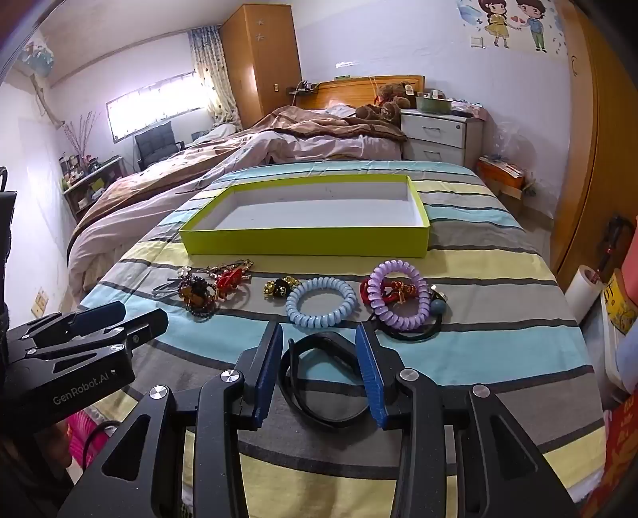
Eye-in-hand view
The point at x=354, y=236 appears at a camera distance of 8.8 in.
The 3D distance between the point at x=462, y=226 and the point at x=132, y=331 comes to 13.1 in.
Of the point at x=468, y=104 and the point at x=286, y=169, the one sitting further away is the point at x=468, y=104.
